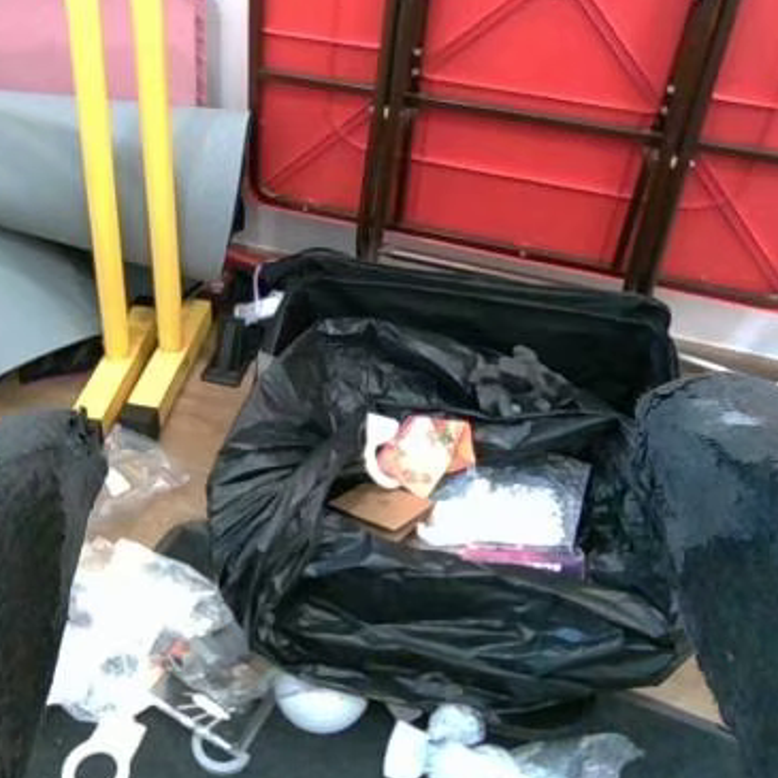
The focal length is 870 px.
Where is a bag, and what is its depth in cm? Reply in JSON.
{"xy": [376, 617], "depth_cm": 89.1}
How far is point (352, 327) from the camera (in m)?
1.10
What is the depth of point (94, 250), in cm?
124.0
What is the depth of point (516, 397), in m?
1.02
